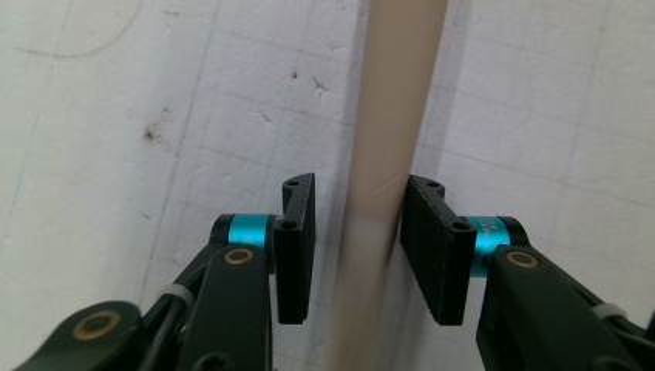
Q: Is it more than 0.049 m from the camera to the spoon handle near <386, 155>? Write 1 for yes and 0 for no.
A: 1
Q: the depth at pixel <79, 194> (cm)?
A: about 11.4 cm
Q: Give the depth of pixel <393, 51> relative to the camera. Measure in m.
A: about 0.083 m
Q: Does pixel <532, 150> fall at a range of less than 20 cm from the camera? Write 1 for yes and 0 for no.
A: 1
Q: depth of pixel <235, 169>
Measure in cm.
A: about 11.3 cm
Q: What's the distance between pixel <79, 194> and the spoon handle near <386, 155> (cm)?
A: about 10.4 cm
